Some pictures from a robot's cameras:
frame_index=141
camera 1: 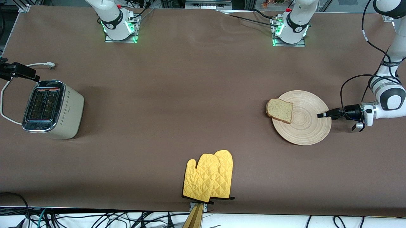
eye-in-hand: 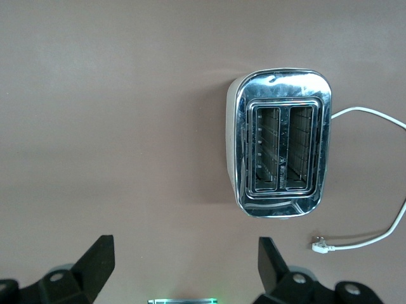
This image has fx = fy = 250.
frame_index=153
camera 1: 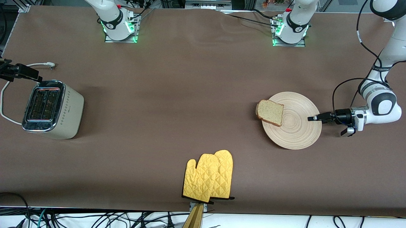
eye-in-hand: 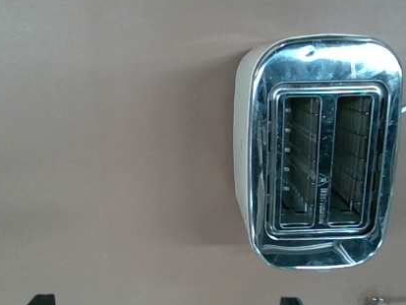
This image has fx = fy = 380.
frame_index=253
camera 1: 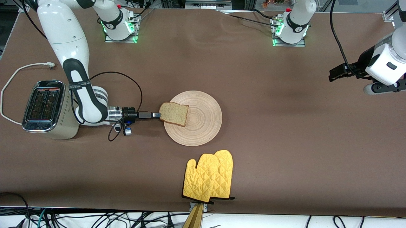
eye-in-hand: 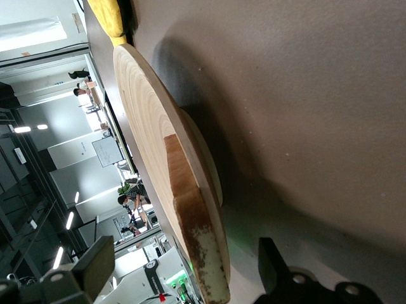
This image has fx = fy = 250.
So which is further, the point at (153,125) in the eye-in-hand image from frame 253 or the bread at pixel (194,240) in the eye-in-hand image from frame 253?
My answer is the point at (153,125) in the eye-in-hand image from frame 253.
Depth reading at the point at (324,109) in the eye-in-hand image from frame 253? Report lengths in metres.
It's about 0.10 m away.
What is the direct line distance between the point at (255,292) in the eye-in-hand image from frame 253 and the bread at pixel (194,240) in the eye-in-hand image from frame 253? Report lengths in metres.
~0.18 m
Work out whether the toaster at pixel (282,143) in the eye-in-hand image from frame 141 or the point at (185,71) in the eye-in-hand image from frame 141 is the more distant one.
The point at (185,71) in the eye-in-hand image from frame 141 is further.
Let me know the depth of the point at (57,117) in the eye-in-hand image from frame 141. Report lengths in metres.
Roughly 0.56 m.
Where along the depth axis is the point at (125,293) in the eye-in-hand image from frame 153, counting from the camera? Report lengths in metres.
It's 0.62 m away.
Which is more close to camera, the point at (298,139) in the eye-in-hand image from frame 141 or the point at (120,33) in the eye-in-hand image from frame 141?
Closer: the point at (298,139) in the eye-in-hand image from frame 141
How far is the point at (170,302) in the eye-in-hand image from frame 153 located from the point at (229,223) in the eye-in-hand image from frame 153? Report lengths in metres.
My estimate is 0.17 m.
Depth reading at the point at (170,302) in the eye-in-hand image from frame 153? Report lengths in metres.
The depth is 0.63 m.
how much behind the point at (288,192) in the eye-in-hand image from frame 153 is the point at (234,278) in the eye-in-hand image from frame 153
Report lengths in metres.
0.14 m, approximately.
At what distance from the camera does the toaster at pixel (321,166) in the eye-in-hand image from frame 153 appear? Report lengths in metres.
Around 0.40 m.
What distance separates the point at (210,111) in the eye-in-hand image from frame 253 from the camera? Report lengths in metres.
Somewhere near 0.21 m.
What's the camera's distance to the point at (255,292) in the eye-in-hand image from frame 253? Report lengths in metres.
About 0.28 m.
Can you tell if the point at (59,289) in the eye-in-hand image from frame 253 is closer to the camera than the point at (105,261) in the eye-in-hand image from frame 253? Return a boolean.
true
